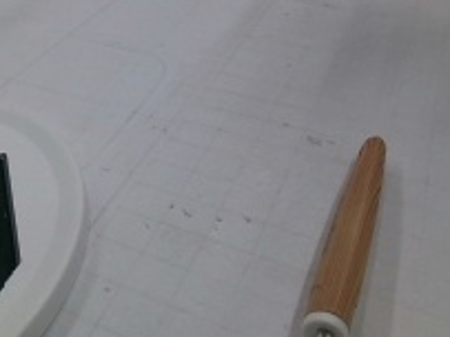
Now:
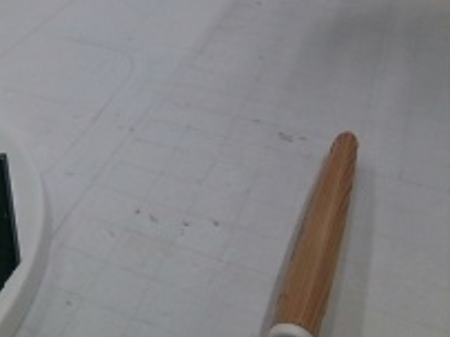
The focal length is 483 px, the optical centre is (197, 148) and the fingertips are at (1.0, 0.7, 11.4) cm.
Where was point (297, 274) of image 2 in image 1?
[330, 267]
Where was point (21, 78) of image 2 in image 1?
[57, 79]
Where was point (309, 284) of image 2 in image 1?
[342, 277]
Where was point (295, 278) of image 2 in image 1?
[328, 271]
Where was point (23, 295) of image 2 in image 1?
[63, 282]
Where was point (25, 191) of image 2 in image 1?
[66, 185]
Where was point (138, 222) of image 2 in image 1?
[173, 217]
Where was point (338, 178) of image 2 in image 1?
[367, 181]
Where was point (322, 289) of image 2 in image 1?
[354, 282]
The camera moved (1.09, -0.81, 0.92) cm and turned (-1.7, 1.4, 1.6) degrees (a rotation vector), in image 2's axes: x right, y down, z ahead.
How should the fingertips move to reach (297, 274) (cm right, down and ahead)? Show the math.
Match in image 1: (330, 267)
Lens distortion: small
Without the rotation = (330, 267) rotated by (1.7, -1.4, -1.6) degrees = (320, 248)
Parallax in y = 248 − 274 = -26 px
Pixels from centre = 248 − 148 = 100 px
Depth = (focal length × move down − pixels from centre × move ahead) / parallax = (483 × (-0.81) − 100 × 0.92) / (-26) = (-391.23 − 92) / (-26) = -483.23 / (-26) = 18.6 cm
Right of the camera = (x − centre x) × depth / focal length = (297 − 197) × 18.6 / 483 = 3.9 cm
Down from the camera = (y − centre y) × depth / focal length = (274 − 148) × 18.6 / 483 = 4.9 cm
Offset = (right, down, depth) − fingertips = (3.9, 4.9, 18.6) − (1.0, 0.7, 11.4) = (2.9, 4.2, 7.2) cm
Between the fingers? no
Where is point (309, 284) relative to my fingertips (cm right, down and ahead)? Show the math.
Match in image 1: (342, 277)
Lens distortion: small
Without the rotation = (342, 277) rotated by (1.7, -1.4, -1.6) degrees = (332, 257)
Parallax in y = 257 − 284 = -27 px
Pixels from centre = 257 − 148 = 109 px
Depth = (focal length × move down − pixels from centre × move ahead) / parallax = (483 × (-0.81) − 109 × 0.92) / (-27) = (-391.23 − 100.28) / (-27) = -491.51 / (-27) = 18.2 cm
Right of the camera = (x − centre x) × depth / focal length = (309 − 197) × 18.2 / 483 = 4.2 cm
Down from the camera = (y − centre y) × depth / focal length = (284 − 148) × 18.2 / 483 = 5.1 cm
Offset = (right, down, depth) − fingertips = (4.2, 5.1, 18.2) − (1.0, 0.7, 11.4) = (3.2, 4.4, 6.8) cm
Between the fingers? no
